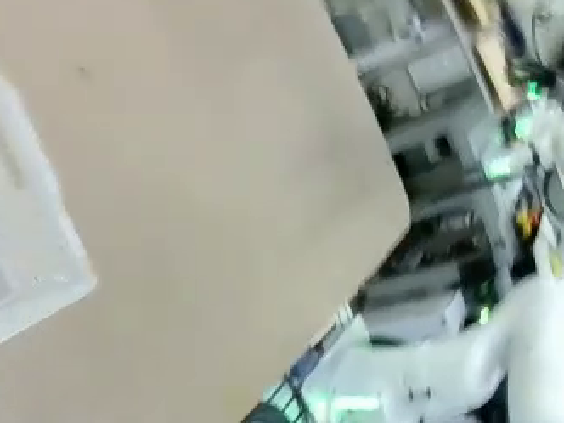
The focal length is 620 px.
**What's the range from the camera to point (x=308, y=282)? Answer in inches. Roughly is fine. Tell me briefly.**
From the lens, point (x=308, y=282) is about 28 in away.

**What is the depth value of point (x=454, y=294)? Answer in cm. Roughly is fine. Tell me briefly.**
The range from the camera to point (x=454, y=294) is 222 cm.

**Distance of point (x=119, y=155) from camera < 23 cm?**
No

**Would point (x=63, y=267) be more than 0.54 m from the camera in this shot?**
No

